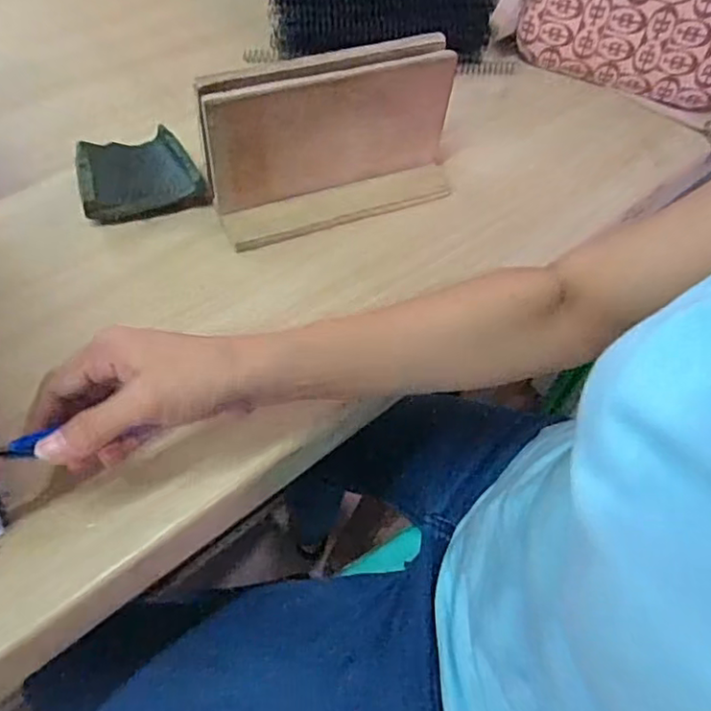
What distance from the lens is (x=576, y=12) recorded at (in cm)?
62.9

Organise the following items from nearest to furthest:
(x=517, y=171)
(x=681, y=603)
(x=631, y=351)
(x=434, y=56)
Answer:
(x=681, y=603)
(x=631, y=351)
(x=434, y=56)
(x=517, y=171)

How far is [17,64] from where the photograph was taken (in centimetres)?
59.3

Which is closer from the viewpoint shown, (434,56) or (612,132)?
(434,56)

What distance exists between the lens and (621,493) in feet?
0.816

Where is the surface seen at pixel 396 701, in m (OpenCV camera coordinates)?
(0.030, 0.251, 0.454)

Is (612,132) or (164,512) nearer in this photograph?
(164,512)

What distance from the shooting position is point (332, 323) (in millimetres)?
360

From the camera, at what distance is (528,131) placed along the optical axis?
0.615 meters

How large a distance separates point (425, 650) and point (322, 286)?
287 mm

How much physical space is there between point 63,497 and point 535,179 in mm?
467

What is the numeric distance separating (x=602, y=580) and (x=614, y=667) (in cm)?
3.0

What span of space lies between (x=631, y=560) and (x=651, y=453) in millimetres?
42

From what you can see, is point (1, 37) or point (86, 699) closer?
point (86, 699)

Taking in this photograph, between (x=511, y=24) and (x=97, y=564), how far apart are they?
0.658 metres

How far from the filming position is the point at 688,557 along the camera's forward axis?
21.5cm

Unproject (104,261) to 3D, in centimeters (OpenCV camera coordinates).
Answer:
(-19.2, -7.2, 47.2)

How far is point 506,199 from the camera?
55.7cm

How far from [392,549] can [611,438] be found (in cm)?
42.3

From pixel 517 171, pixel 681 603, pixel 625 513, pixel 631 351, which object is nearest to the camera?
pixel 681 603

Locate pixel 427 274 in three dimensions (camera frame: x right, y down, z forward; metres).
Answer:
(0.057, -0.064, 0.497)

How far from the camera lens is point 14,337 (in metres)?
0.423

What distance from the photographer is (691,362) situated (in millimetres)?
250
